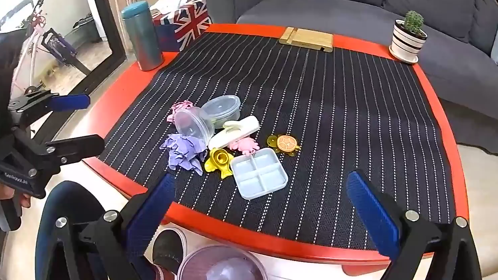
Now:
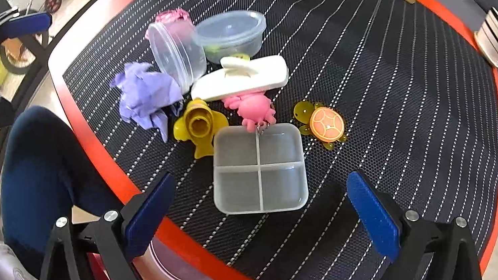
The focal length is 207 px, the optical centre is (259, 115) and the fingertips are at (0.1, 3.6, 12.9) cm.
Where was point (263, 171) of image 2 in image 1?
[261, 173]
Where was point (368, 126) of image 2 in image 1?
[312, 138]
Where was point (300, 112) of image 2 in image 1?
[270, 141]
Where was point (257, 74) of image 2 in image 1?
[243, 127]
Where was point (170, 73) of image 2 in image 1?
[196, 136]
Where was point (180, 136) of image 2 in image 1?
[210, 169]
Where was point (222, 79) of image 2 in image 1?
[225, 134]
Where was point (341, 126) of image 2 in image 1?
[295, 142]
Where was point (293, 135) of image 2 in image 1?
[271, 153]
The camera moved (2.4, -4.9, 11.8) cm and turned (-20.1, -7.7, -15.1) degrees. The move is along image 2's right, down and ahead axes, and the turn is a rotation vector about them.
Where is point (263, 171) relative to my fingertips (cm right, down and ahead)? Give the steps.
Same point in image 1: (261, 173)
Lens distortion: small
Without the rotation = (261, 173) rotated by (20.1, 7.7, 15.1) degrees = (283, 102)
Shift in y = 102 - 171 = -69 px
Pixels from centre = 102 - 115 = -13 px
Depth = (focal length * move down - pixels from centre * move ahead) / shift = (207 * (-4.9) - (-13) * 11.8) / (-69) = (-1014.3 - (-153.4)) / (-69) = -860.9 / (-69) = 12.5 cm
Right of the camera ≈ 0.2 cm
Down from the camera ≈ 3.5 cm
Offset = (right, down, depth) - fingertips = (0.2, 3.5, 12.5) - (0.1, 3.6, 12.9) = (0.1, -0.1, -0.4) cm
Between the fingers? yes
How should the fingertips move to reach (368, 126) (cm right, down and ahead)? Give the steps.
Same point in image 1: (312, 138)
Lens distortion: large, but it mostly cancels out here
Without the rotation = (312, 138) rotated by (20.1, 7.7, 15.1) degrees = (345, 82)
Shift in y = 82 - 126 = -44 px
Pixels from centre = 82 - 115 = -33 px
Depth = (focal length * move down - pixels from centre * move ahead) / shift = (207 * (-4.9) - (-33) * 11.8) / (-44) = (-1014.3 - (-389.4)) / (-44) = -624.9 / (-44) = 14.2 cm
Right of the camera ≈ 8.4 cm
Down from the camera ≈ 0.9 cm
Offset = (right, down, depth) - fingertips = (8.4, 0.9, 14.2) - (0.1, 3.6, 12.9) = (8.3, -2.7, 1.3) cm
Between the fingers? no
